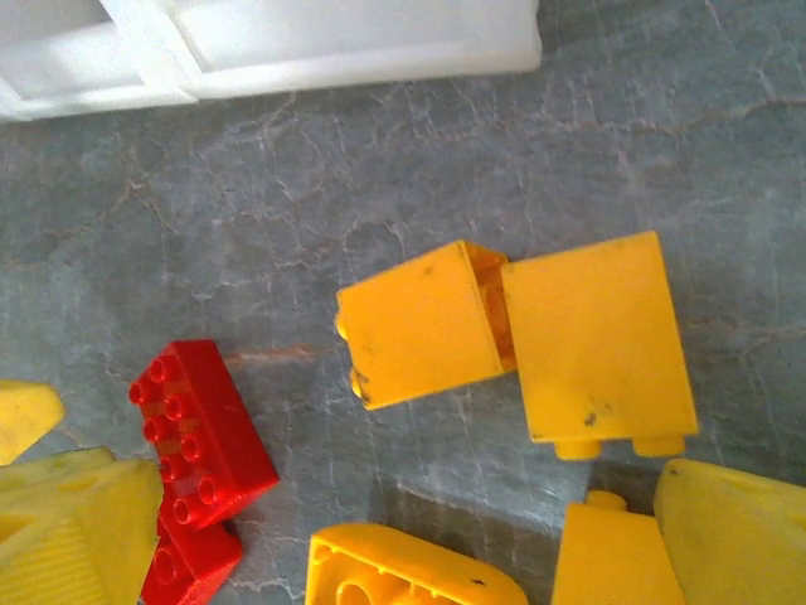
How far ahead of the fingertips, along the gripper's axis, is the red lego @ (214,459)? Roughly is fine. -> Roughly 57 mm ahead of the tips.
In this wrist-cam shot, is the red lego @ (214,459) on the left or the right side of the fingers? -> The red lego @ (214,459)? left.
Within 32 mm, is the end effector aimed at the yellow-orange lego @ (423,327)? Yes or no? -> Yes.
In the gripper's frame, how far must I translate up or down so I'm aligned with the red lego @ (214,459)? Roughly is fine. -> It's 49 mm down.
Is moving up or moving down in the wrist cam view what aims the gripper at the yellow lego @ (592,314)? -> I'd say up.
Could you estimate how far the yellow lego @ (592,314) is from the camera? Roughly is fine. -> Somewhere near 98 mm.
